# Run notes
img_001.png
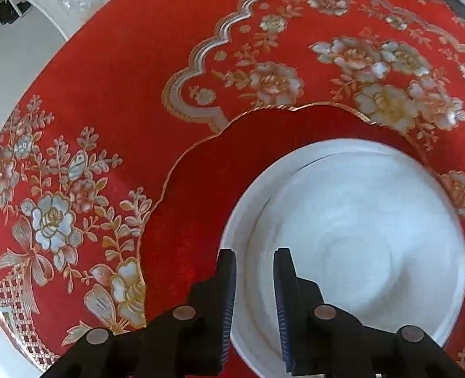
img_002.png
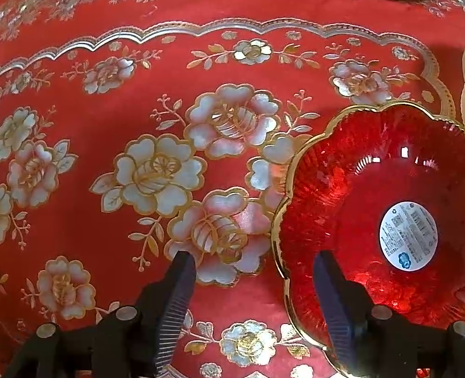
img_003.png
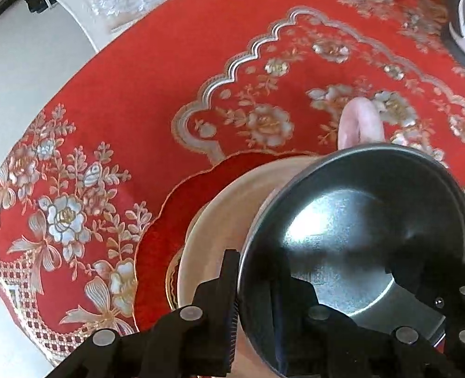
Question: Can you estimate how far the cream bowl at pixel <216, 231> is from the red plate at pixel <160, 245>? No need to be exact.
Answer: 0.07 m

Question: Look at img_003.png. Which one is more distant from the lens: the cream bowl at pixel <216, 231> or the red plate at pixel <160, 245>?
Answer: the red plate

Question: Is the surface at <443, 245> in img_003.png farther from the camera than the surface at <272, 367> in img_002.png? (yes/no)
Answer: no

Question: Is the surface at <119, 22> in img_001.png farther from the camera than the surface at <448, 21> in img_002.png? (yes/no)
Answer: yes

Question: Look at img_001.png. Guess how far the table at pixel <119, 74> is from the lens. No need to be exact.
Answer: 0.25 m

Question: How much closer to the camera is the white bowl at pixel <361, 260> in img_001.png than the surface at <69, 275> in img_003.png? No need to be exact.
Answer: 0.09 m

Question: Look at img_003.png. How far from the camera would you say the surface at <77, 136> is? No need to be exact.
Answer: 0.29 m

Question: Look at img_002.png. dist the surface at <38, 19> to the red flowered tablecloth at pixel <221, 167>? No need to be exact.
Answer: 0.33 m

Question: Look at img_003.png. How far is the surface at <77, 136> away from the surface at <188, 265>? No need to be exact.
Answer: 0.23 m

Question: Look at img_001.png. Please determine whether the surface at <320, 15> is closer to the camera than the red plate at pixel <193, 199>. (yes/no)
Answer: no

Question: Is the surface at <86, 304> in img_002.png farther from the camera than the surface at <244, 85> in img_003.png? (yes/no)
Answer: no

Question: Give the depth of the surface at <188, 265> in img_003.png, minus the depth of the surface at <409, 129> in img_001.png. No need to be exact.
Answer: -0.07 m

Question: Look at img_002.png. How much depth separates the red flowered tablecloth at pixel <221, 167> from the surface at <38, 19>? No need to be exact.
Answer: 0.08 m

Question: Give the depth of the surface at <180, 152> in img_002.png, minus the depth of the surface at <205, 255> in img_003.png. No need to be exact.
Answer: 0.04 m

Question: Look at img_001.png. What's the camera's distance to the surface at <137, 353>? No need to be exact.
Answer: 0.07 m

